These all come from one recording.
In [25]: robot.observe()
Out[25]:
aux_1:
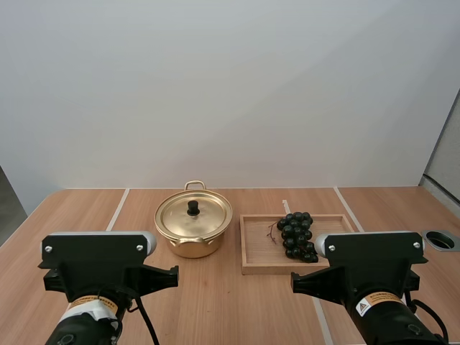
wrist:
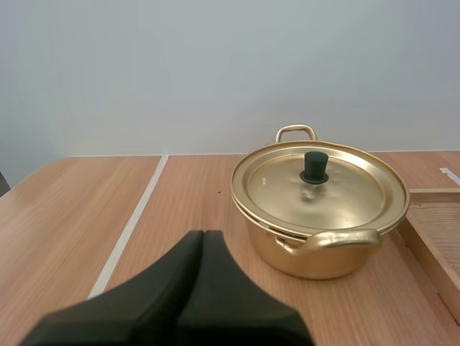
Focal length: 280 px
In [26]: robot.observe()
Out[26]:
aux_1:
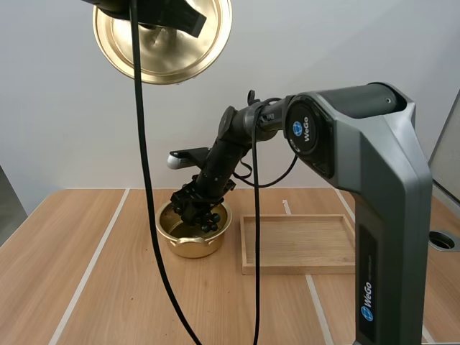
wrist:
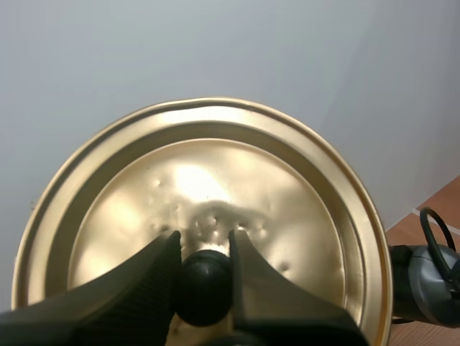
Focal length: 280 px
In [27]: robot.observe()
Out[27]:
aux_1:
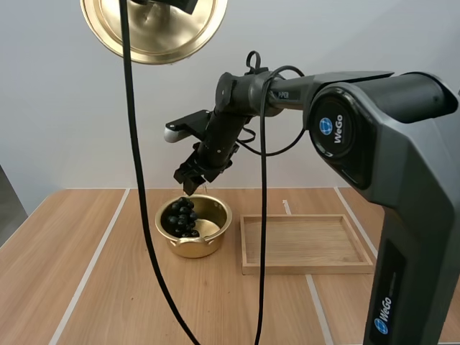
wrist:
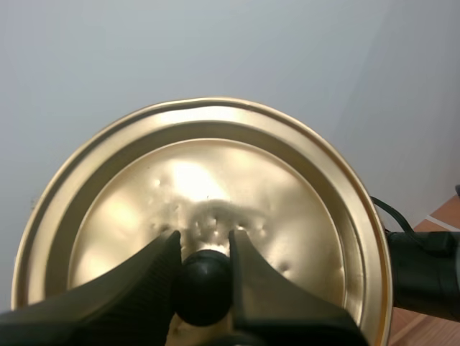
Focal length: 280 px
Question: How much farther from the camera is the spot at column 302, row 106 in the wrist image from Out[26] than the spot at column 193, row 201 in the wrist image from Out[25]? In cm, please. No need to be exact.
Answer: 6

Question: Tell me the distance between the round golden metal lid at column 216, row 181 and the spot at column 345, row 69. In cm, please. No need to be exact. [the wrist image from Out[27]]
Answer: 39

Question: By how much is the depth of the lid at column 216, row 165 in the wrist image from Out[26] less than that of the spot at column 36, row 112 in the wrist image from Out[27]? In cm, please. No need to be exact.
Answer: 17

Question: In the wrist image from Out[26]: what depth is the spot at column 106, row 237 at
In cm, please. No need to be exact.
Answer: 14

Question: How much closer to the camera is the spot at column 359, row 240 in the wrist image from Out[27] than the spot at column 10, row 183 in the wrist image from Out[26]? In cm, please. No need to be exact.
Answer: 19

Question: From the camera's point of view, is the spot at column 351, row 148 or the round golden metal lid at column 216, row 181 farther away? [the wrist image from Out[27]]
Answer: spot at column 351, row 148

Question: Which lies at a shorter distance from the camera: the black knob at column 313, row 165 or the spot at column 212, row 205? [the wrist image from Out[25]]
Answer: black knob at column 313, row 165

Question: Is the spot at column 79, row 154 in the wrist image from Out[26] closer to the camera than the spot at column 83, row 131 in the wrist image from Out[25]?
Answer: Yes

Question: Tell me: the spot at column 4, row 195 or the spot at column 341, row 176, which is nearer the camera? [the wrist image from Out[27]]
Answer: spot at column 341, row 176

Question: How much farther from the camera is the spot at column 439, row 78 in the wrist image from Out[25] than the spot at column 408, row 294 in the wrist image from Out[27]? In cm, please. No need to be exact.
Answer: 19

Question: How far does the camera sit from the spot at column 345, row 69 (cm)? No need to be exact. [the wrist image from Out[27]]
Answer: 44

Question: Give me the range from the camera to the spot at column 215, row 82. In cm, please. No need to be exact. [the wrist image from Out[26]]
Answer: 37

